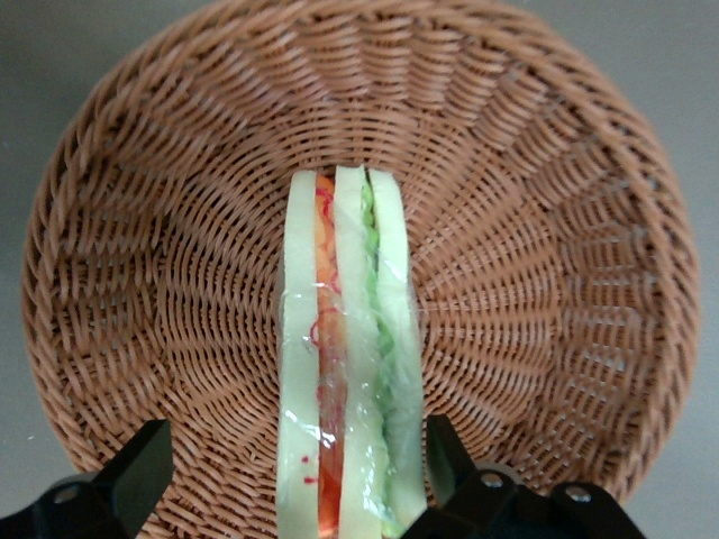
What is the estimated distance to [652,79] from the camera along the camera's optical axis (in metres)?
0.214

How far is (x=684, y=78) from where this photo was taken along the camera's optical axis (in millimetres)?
214

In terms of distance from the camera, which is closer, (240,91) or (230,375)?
(240,91)

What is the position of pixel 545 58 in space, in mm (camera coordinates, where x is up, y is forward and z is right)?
(81, 163, 69)

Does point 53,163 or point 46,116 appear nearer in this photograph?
point 53,163

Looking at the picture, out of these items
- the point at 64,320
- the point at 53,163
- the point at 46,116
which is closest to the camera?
the point at 53,163

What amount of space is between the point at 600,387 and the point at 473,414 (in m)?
0.065

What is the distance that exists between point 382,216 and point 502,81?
0.073 metres

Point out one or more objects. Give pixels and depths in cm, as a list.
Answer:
- sandwich (349, 336): 15.0 cm
- basket (170, 225): 22.1 cm

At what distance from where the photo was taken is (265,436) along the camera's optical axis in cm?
24.4

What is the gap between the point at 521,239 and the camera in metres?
0.215

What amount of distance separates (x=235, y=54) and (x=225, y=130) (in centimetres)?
3.9

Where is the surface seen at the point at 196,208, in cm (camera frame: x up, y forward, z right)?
(3.4, 21.9, -8.4)

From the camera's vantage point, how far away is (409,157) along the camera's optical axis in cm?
20.9

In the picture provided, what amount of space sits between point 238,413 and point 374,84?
7.30 inches

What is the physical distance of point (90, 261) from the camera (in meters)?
0.201

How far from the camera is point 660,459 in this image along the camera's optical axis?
0.256m

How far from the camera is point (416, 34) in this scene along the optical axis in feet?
0.556
